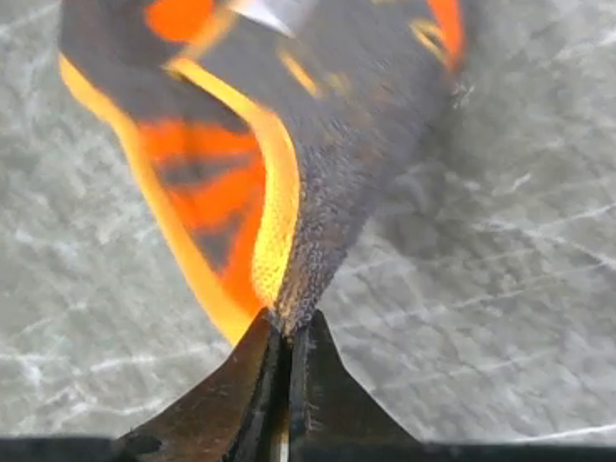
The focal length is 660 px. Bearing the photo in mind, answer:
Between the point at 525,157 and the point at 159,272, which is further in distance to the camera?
the point at 159,272

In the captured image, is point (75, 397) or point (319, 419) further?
point (75, 397)

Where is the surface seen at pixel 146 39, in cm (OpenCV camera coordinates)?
(-7.3, -8.7, 29.9)

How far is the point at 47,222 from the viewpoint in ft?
1.222

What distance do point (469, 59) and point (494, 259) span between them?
0.325 ft

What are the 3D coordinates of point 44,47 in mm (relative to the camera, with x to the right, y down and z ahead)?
(-147, -102, 366)

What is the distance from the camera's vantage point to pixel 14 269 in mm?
379

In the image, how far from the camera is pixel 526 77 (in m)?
0.316

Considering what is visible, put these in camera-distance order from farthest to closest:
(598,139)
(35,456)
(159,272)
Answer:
(159,272) > (598,139) > (35,456)

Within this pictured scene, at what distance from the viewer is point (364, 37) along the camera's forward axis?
0.745 feet

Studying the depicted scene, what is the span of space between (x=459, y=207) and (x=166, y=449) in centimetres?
27.1

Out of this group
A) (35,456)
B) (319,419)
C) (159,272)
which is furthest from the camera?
(159,272)

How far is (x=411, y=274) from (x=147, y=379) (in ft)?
0.519

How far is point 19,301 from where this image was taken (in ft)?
1.246

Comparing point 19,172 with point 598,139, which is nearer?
point 598,139

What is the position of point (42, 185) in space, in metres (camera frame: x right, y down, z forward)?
(-0.150, -0.025, 0.372)

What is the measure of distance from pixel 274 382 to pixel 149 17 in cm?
24.4

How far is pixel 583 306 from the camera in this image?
31.7cm

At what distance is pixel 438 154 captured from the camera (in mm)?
326

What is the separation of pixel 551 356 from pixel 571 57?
145 millimetres

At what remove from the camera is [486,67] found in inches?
12.56

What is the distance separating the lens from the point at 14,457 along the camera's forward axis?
3.4 cm

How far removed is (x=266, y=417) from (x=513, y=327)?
263 mm
